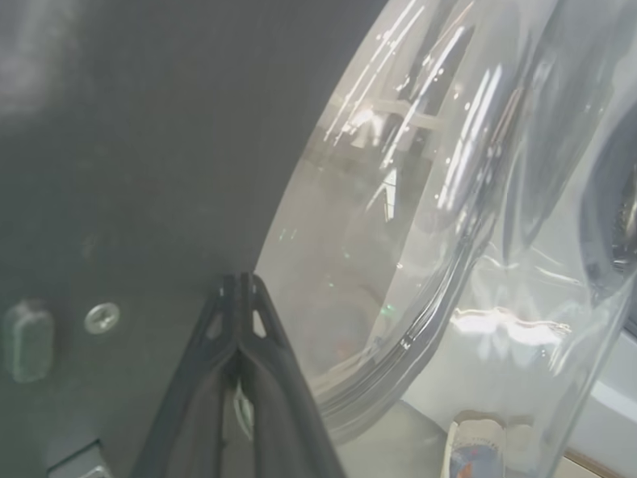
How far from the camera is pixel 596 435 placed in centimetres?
49.5

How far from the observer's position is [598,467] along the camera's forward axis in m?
0.501

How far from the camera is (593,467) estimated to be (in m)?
0.503

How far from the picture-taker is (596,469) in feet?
1.646
